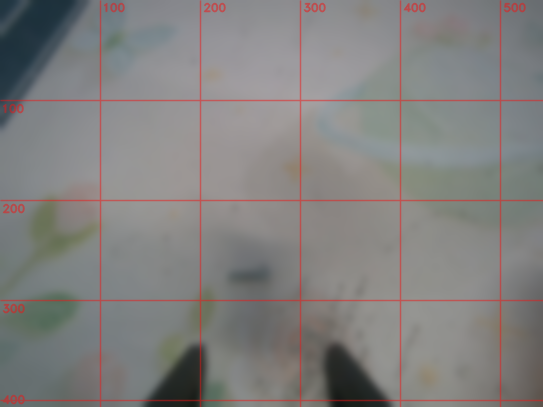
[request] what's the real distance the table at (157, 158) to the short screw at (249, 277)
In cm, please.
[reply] 13.1
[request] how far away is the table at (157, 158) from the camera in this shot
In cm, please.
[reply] 20.7
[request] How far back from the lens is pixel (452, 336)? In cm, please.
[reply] 16.0
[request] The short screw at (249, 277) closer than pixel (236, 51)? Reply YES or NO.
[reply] YES
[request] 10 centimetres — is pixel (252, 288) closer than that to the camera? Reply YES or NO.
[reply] NO
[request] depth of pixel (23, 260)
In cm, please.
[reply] 17.1
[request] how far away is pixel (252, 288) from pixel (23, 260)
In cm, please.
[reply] 18.2
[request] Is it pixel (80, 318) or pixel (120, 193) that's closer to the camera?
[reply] pixel (80, 318)
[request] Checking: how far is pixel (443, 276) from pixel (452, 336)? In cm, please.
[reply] 3.9
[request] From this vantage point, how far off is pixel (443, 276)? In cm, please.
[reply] 17.5
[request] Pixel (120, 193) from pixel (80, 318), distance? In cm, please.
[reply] 9.4
